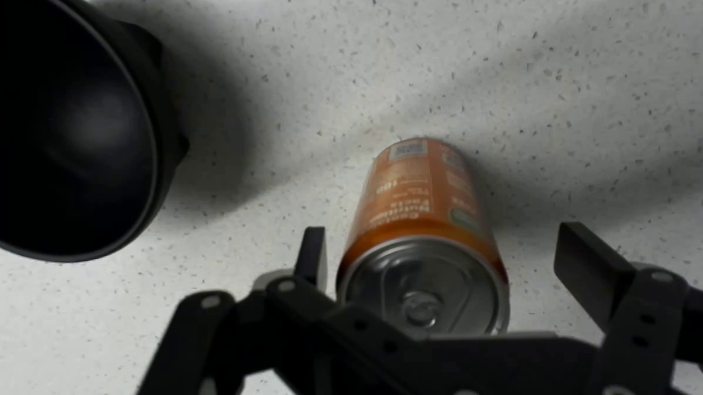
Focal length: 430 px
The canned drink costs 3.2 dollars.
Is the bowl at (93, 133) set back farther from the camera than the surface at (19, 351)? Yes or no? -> No
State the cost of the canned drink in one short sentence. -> The canned drink costs 3.2 dollars.
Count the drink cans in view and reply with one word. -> One
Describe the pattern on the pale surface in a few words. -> Small scattered dark and brown speckles
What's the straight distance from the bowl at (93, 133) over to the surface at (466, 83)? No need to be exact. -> 0.19 m
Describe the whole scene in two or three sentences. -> An orange drink can sits between the black jaws of a gripper on a pale, speckled surface. A black, rounded container is partly visible at the upper left. Soft shadows fall across the surface.
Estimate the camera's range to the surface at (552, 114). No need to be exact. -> 0.20 m
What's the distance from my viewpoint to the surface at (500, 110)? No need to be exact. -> 0.21 m
